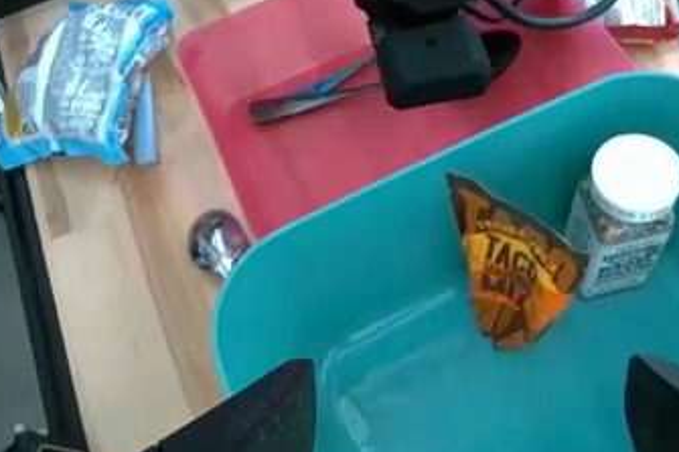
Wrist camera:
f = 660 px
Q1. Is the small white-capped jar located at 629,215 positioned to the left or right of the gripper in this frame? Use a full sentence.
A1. From the hand's current position, the small white-capped jar located at 629,215 is to the right.

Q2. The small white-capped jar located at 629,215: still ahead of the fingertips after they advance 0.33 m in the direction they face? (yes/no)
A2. No.

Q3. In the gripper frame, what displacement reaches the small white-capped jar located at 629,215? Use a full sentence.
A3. The TCP reaches the small white-capped jar located at 629,215 after a tool-frame translation of 0.090 m to the right, 0.027 m down and 0.217 m forward.

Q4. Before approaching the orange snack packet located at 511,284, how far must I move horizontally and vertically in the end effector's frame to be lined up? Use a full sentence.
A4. The alignment correction needed for the orange snack packet located at 511,284 in gripper coordinates is 0.037 m to the right and 0.071 m down.

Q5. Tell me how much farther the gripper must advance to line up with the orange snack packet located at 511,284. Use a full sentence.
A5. Only counting the approach direction, the orange snack packet located at 511,284 is forward of the fingertip plane by 0.237 m.

